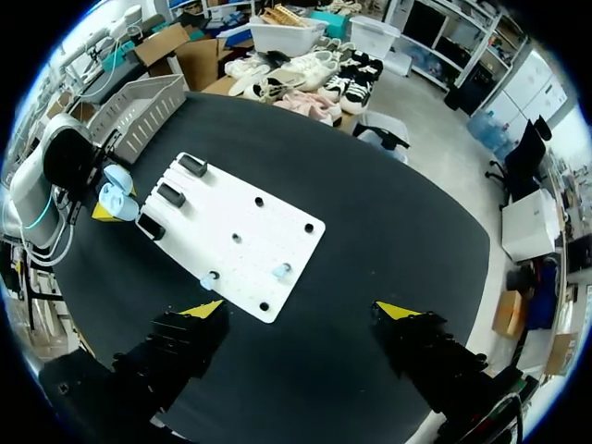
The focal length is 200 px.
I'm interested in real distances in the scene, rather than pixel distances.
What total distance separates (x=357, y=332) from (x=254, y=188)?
0.262 metres

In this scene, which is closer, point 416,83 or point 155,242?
point 155,242

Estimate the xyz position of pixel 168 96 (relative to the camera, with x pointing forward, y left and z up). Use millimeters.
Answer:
(291, 304, 314)

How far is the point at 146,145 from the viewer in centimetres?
31.3

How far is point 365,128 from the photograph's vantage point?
1.054 metres

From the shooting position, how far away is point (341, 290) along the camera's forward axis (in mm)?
260

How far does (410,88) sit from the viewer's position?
1585mm

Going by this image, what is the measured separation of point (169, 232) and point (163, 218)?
0.100 ft

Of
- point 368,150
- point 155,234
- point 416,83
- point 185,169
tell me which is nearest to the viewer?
point 155,234

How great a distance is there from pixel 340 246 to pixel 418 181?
0.210m

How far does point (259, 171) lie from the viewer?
0.987 feet

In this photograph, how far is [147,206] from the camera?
26.9cm

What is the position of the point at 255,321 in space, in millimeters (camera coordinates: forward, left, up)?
(244, 61, -123)

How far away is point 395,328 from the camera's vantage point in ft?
0.233

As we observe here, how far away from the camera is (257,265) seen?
0.841ft

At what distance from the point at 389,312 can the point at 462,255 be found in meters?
0.337

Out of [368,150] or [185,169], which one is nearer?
[185,169]

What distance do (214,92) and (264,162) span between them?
0.728 meters

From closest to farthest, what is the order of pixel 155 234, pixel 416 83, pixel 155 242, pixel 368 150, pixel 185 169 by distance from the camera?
pixel 155 234 < pixel 155 242 < pixel 185 169 < pixel 368 150 < pixel 416 83

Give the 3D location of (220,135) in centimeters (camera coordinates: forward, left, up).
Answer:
(32.0, 15.2, 18.6)

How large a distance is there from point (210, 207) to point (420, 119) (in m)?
2.060

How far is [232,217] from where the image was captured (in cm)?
27.1

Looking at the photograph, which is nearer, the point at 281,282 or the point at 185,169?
the point at 281,282
